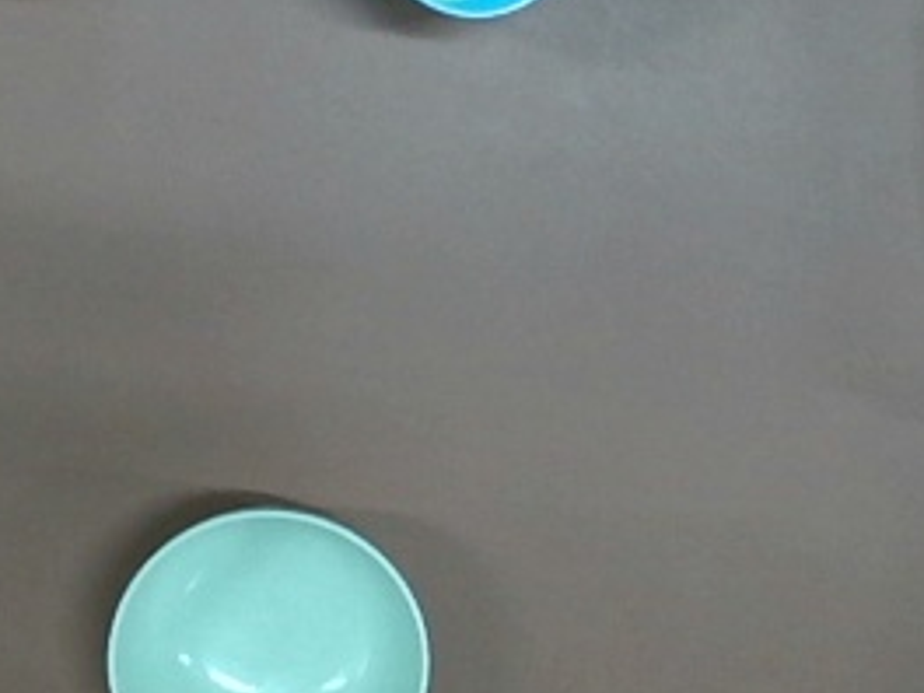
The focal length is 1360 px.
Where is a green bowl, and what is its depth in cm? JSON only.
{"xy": [271, 663], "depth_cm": 61.5}
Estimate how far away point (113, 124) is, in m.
0.592
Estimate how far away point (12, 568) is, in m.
0.616
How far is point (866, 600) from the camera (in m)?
0.626
